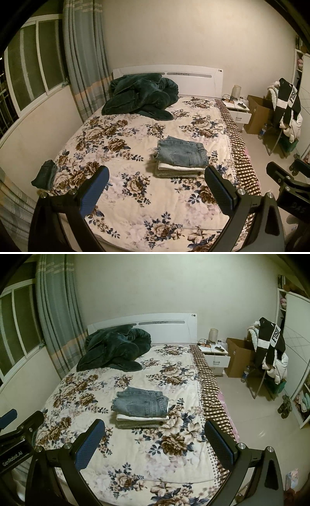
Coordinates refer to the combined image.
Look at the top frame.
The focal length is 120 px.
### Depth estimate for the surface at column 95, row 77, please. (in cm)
152.9 centimetres

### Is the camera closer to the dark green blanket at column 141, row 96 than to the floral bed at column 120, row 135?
no

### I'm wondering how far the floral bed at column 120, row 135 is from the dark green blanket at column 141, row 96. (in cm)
47.4 centimetres

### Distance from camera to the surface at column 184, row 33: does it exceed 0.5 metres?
yes

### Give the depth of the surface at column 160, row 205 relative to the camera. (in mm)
575 millimetres

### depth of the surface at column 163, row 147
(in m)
0.714 metres

